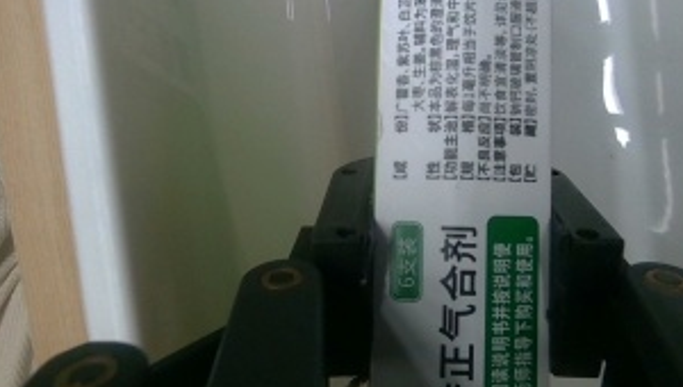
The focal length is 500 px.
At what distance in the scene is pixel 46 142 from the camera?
22.3 centimetres

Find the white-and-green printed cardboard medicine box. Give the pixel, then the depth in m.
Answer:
(461, 76), 0.082 m

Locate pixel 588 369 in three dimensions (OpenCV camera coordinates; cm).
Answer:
(4.2, 3.0, 8.1)

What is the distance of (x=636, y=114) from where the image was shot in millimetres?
173

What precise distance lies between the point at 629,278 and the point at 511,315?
0.063ft

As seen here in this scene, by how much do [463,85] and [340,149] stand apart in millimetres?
118

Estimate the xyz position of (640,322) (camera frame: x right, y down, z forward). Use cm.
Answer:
(4.2, 1.8, 6.5)

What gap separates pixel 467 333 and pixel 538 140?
34 millimetres

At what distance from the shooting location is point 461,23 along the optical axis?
8.3 centimetres

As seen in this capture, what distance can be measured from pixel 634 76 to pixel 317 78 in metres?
0.120

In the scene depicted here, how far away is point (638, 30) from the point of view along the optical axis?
6.68 inches

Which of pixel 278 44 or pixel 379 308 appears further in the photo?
pixel 278 44

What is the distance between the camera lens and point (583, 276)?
0.076m

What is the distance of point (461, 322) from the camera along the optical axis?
0.080m

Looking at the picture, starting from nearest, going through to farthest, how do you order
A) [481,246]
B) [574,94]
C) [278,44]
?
[481,246]
[574,94]
[278,44]

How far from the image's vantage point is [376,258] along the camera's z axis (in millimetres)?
83

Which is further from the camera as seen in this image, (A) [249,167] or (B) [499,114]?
(A) [249,167]

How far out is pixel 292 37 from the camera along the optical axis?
0.196 m
